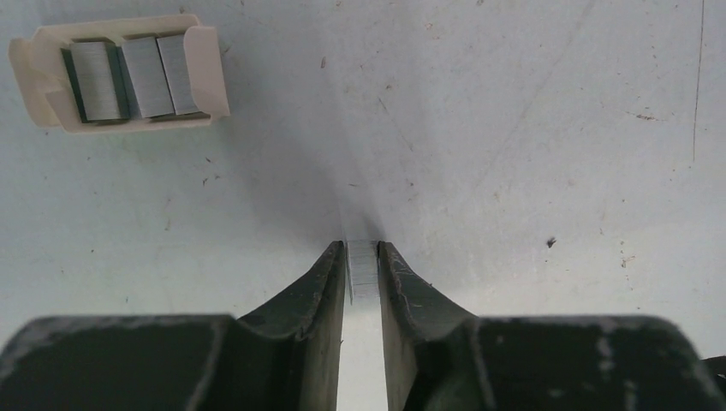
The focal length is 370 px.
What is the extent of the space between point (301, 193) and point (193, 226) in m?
0.047

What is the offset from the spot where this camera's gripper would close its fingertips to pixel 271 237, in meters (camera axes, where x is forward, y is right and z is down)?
(0.003, -0.037, -0.005)

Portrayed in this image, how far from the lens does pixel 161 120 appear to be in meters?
0.138

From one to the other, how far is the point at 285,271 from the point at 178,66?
0.288 feet

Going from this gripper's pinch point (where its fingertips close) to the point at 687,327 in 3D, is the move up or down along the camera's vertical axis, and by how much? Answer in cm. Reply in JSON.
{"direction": "down", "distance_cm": 3.6}

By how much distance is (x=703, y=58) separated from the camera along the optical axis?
13.3 cm

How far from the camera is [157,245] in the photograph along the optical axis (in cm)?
15.3

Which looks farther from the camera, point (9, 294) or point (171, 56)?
point (9, 294)

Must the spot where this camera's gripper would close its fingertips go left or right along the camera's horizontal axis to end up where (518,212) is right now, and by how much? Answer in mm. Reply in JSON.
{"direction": "right", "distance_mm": 64}

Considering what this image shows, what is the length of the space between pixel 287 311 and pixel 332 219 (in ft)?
0.234

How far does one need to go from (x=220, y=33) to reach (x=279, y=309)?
0.105 m

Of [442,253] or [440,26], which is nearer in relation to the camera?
[440,26]

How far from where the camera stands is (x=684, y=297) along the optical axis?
15.8cm

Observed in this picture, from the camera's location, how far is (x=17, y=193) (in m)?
0.148

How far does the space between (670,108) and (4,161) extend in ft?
0.850

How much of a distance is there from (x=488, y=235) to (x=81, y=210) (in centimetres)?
16.7

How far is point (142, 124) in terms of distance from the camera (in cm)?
13.5

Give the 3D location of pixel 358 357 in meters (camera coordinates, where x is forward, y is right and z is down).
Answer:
(0.167, -0.003, 0.068)

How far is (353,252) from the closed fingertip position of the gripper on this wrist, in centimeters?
0.5

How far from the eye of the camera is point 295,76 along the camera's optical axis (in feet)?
0.446

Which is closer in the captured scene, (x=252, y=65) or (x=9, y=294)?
(x=252, y=65)

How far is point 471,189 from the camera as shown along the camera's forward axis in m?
0.146

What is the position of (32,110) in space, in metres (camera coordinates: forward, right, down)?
(0.119, -0.109, -0.031)

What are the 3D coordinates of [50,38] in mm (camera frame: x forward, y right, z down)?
(124, -107, -57)

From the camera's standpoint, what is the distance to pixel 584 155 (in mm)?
142
